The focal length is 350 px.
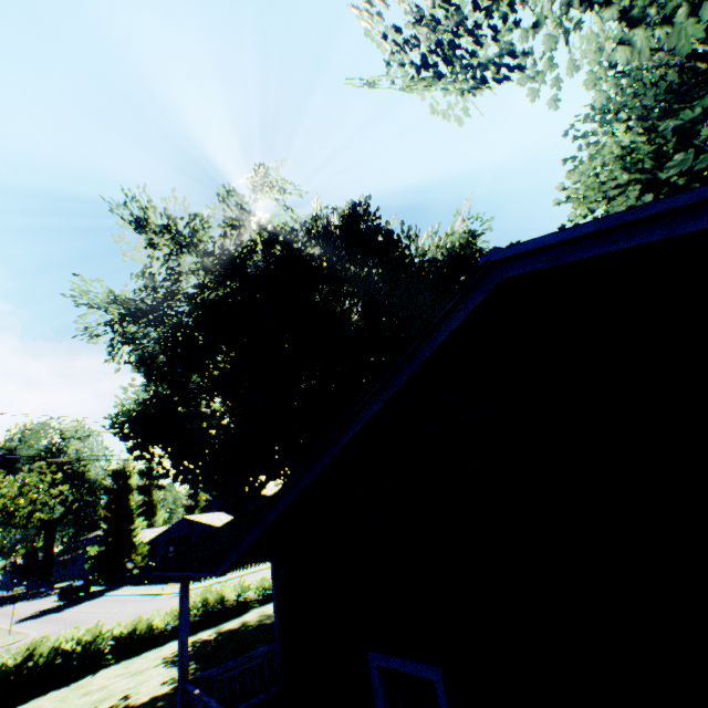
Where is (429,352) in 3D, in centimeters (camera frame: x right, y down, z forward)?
(70, -2, 327)

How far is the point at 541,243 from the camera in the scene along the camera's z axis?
8.30ft

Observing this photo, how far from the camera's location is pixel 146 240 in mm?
20062

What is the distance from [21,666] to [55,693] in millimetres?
1856

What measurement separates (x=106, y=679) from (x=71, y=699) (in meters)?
1.33

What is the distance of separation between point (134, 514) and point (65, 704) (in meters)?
44.2

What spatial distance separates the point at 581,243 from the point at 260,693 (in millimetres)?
12999

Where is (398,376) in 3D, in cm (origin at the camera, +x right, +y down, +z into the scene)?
(45, 23, 352)

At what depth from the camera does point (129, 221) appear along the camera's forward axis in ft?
61.8

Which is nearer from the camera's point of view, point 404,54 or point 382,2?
point 382,2

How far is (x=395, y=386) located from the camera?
354 centimetres

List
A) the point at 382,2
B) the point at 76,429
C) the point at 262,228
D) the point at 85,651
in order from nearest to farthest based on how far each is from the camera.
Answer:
the point at 382,2, the point at 85,651, the point at 262,228, the point at 76,429

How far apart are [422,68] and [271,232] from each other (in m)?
13.8

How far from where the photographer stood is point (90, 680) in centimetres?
1298

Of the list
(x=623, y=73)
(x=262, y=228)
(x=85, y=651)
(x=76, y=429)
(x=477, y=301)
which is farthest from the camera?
(x=76, y=429)

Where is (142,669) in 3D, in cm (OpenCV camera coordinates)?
(-786, 1172, 1314)

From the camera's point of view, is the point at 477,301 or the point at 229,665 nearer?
the point at 477,301

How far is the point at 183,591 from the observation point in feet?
28.6

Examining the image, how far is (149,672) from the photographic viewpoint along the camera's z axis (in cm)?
1277

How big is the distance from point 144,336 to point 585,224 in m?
18.3

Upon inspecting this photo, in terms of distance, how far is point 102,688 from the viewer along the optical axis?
12.0 metres

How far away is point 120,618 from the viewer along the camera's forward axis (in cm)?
2341
